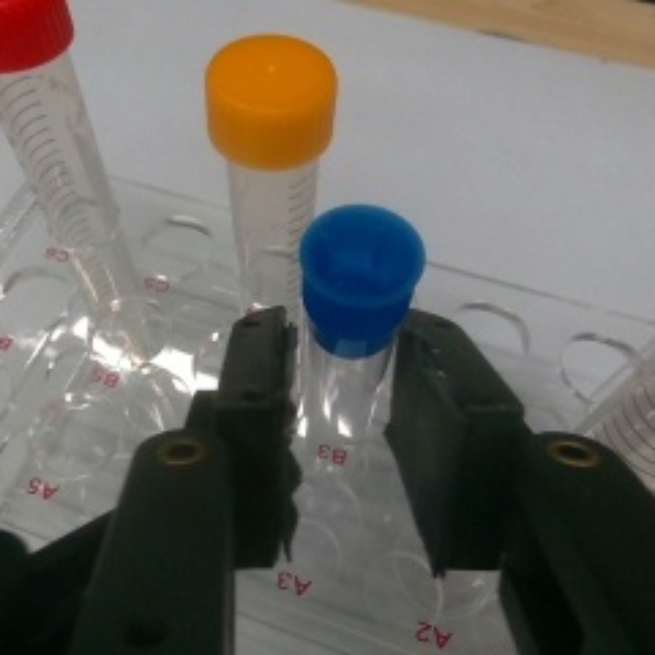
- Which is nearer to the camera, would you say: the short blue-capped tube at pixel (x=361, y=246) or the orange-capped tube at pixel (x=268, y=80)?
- the short blue-capped tube
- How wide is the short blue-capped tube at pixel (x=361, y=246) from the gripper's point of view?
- ~0.5 inches
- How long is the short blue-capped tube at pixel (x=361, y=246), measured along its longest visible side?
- ~0.7 inches
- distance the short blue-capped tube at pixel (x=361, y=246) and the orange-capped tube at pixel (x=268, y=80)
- ~1.5 inches
